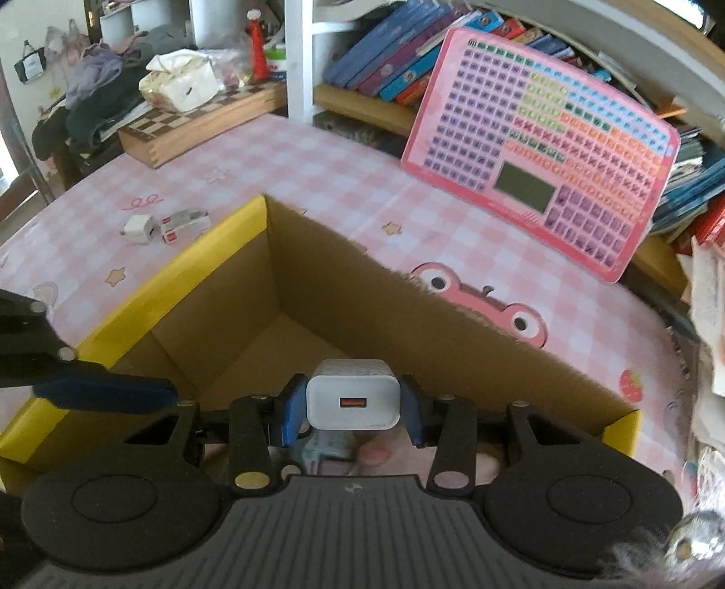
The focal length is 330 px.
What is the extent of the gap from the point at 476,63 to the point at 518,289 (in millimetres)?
277

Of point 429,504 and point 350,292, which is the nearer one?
point 429,504

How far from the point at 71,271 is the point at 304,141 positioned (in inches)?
14.57

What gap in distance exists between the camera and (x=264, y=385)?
0.242 meters

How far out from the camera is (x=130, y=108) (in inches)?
18.15

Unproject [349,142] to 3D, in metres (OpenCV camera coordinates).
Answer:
(-0.001, -0.236, 0.465)

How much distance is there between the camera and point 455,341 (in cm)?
16.6

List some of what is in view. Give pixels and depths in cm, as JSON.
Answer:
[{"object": "wooden chessboard box", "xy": [190, 122], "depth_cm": 42.1}, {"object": "white USB charger", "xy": [354, 394], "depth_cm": 12.8}]

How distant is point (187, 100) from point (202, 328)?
445mm

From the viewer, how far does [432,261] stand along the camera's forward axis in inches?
12.89

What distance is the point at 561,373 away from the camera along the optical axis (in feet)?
0.439

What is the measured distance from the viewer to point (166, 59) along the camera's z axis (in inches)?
15.87

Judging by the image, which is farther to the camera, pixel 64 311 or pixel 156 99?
pixel 156 99

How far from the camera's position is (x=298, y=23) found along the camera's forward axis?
371 millimetres

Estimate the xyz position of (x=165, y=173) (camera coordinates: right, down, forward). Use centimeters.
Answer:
(-26.7, -18.6, 41.3)

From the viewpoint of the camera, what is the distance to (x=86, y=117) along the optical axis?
445mm

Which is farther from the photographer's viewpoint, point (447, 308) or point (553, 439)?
point (447, 308)

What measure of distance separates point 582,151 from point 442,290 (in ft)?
0.793
